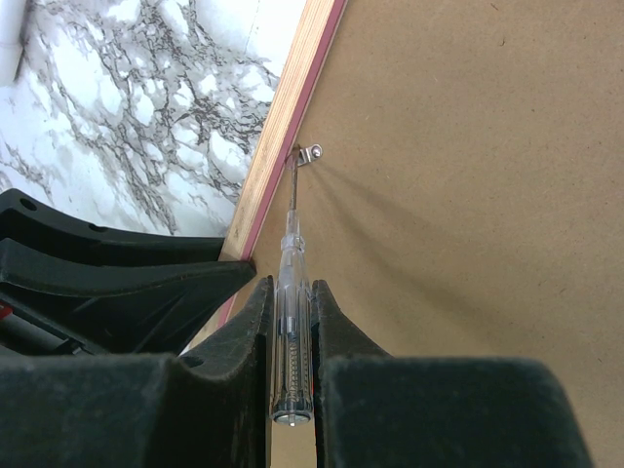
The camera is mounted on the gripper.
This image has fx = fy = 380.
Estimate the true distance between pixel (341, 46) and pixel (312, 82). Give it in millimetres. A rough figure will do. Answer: approx. 22 millimeters
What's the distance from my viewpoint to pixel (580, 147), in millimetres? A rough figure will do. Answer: approx. 138 millimeters
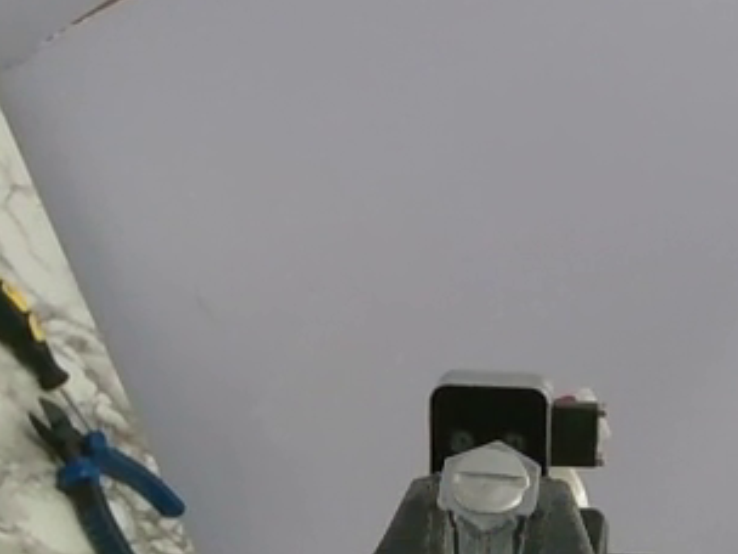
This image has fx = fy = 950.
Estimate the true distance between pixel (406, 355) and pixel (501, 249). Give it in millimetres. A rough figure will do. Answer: approx. 113 millimeters
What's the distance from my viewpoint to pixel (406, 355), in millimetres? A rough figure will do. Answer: approx. 763 millimeters
